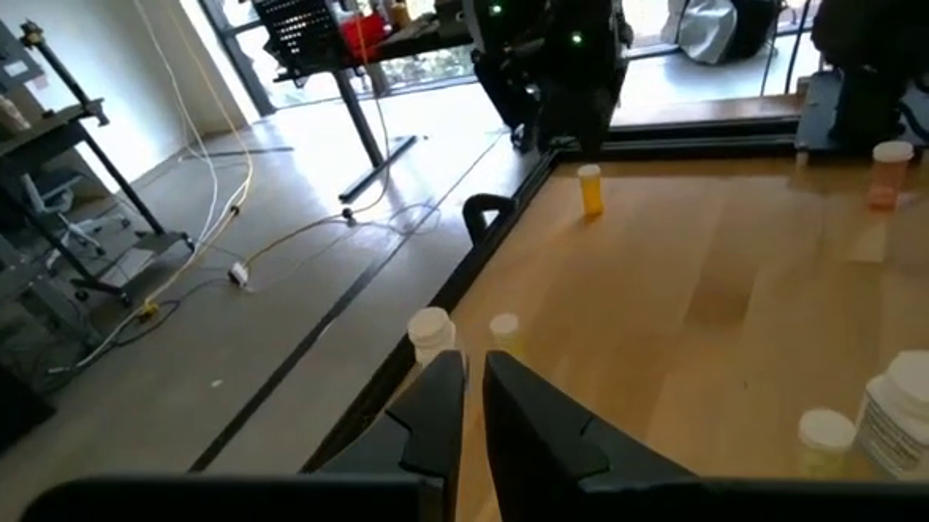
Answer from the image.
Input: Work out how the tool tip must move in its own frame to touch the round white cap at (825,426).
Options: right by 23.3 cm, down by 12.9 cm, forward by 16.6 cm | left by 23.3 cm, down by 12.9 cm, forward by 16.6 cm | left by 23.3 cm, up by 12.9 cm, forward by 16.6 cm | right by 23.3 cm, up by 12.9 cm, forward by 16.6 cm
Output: right by 23.3 cm, down by 12.9 cm, forward by 16.6 cm
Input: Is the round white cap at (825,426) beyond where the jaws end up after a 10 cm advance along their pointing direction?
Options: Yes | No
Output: Yes
